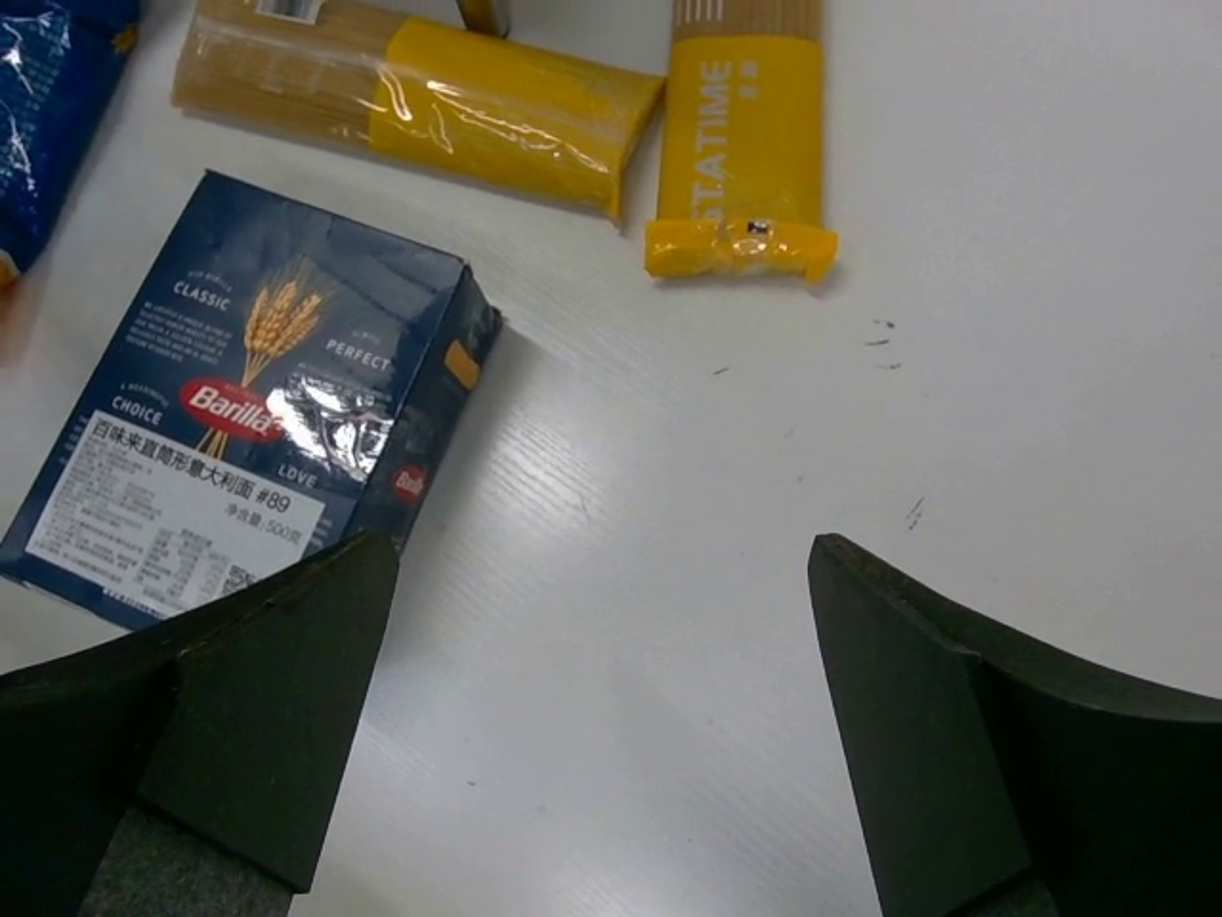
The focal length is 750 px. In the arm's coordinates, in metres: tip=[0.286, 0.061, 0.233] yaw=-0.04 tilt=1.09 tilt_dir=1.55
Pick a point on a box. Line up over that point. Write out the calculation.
Box: pixel (264, 415)
Where the gripper would land: (639, 593)
Error right in the image ≈ -0.156 m
Error up in the image ≈ 0.070 m
Image right, in the arm's axes = (cos(yaw), sin(yaw)) = (cos(-0.04), sin(-0.04)) = (0.999, -0.040)
Image up, in the arm's axes = (-sin(yaw), cos(yaw)) = (0.040, 0.999)
Move = error right * image right + error up * image up = -0.156 * (0.999, -0.040) + 0.070 * (0.040, 0.999) = (-0.153, 0.076) m
New position = tip + move = (0.286, 0.061) + (-0.153, 0.076) = (0.133, 0.137) m
Length of the move = sqrt((-0.153)^2 + 0.076^2) = 0.171 m
Lined up before moving (within 0.02 m)? 0.171 >= 0.02, so no
